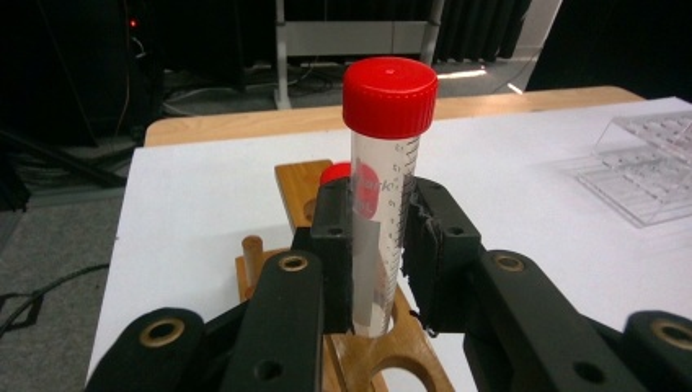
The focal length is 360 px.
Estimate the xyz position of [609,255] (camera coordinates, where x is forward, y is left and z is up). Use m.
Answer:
(0.292, -0.219, -0.049)

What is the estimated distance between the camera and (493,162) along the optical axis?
1.268 feet

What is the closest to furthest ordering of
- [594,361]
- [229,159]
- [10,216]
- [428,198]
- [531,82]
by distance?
[594,361], [428,198], [229,159], [10,216], [531,82]

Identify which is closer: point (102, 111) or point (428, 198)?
point (428, 198)

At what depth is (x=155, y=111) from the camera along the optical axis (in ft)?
4.795

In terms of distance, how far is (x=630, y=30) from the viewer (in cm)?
108.9

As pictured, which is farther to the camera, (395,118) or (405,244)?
(405,244)

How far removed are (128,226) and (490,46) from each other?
265.6 centimetres

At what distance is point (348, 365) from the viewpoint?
12.1cm

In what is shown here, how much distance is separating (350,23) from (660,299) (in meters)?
1.689

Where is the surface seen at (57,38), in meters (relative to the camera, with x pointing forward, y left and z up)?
(1.019, 0.834, 0.459)

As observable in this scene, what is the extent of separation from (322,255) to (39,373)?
3.365 feet

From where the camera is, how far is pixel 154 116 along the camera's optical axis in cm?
142.2

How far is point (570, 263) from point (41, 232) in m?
1.339

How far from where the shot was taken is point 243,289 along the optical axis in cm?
22.2

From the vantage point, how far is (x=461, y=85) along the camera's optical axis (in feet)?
7.098

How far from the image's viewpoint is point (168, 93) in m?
1.801

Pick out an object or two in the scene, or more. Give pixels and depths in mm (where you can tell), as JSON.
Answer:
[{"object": "clear tube", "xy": [384, 237]}, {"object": "red cap", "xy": [389, 97], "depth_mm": 64}, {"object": "wooden rack", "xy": [408, 361], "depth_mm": 125}]
